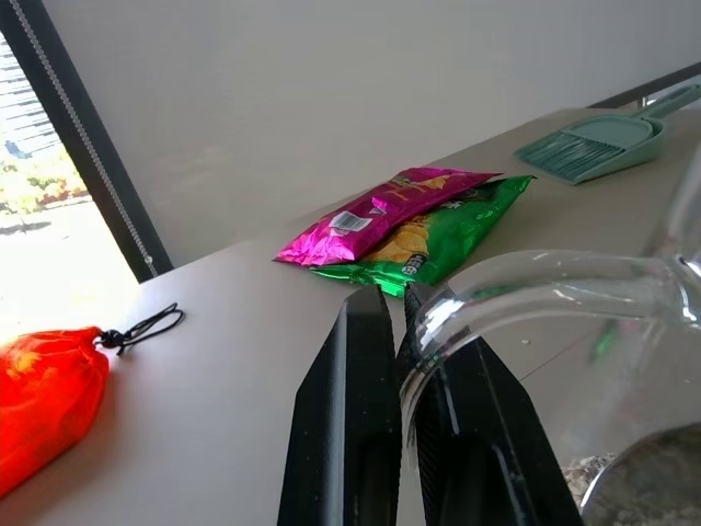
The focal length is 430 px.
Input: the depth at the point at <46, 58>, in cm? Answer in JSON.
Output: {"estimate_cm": 54.8}
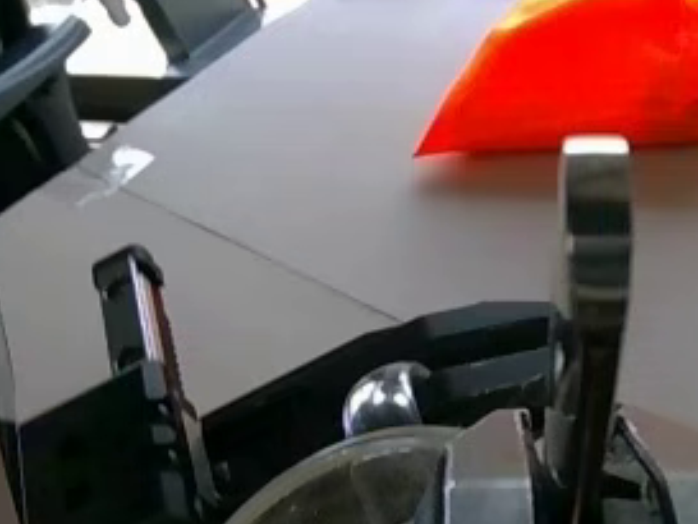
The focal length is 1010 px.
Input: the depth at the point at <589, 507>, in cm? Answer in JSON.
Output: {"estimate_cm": 7.4}
